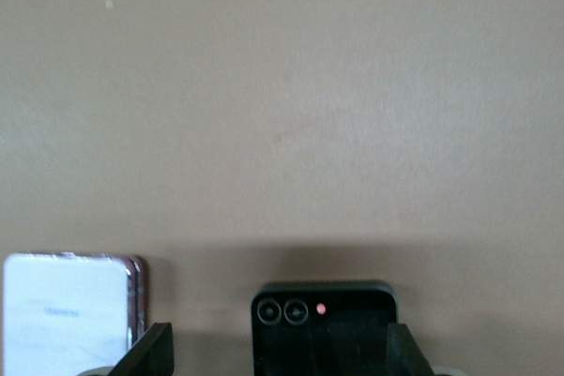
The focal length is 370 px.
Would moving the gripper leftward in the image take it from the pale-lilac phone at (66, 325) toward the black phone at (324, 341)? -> No
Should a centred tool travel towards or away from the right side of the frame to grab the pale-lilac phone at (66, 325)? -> Away from
